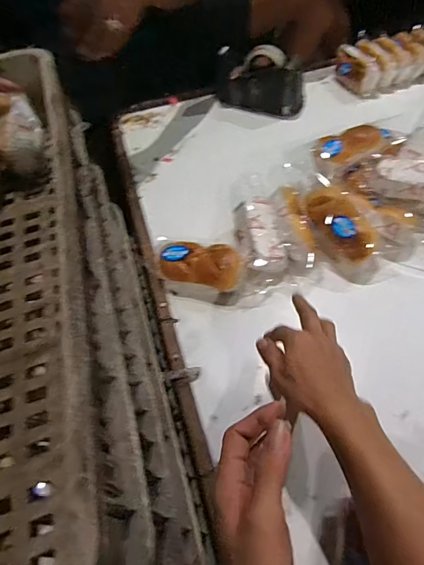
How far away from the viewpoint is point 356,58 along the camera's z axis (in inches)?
34.19

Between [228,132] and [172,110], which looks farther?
[172,110]

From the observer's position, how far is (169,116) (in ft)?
3.08

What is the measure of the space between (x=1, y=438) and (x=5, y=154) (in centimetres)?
31.2

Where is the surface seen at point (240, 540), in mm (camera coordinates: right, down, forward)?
(19, 149, 237)

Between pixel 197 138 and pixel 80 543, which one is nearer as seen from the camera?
pixel 80 543

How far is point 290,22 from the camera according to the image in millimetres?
988

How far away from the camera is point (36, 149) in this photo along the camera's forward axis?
0.49 m

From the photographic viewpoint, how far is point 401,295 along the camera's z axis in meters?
0.57

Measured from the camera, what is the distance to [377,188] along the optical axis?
1.988ft

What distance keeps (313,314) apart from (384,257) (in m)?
0.23

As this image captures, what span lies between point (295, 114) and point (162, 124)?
30.7 centimetres

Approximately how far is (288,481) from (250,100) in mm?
772

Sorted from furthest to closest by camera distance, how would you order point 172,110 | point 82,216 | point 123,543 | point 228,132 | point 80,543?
point 172,110 → point 228,132 → point 82,216 → point 123,543 → point 80,543

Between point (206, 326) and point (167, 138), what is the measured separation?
497 mm

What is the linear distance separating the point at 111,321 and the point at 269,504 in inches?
7.99

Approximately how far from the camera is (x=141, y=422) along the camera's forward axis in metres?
0.40

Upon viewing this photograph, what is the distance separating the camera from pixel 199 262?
60.8 centimetres

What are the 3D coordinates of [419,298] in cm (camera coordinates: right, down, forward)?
(31.6, 2.3, 56.2)

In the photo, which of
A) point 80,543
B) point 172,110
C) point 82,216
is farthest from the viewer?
point 172,110

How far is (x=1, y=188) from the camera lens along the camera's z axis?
0.49 meters

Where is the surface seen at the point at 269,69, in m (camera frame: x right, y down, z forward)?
(0.129, -0.464, 0.833)

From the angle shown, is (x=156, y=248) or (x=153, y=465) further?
(x=156, y=248)
